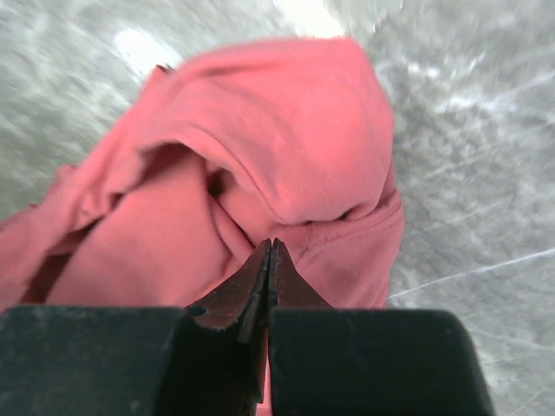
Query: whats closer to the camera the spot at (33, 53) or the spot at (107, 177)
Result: The spot at (107, 177)
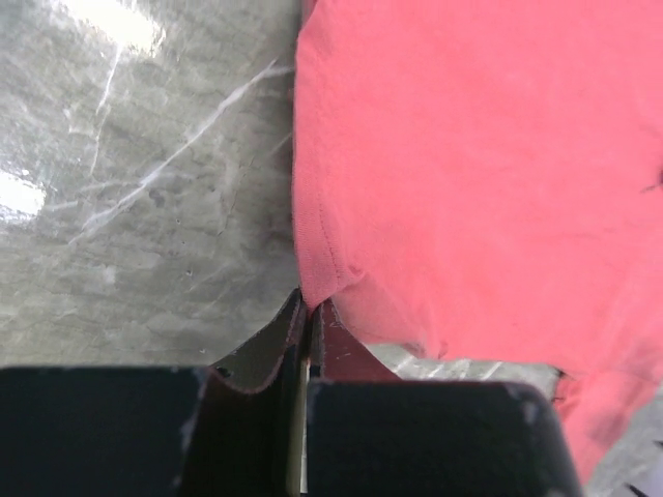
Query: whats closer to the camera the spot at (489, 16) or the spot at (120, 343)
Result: The spot at (120, 343)
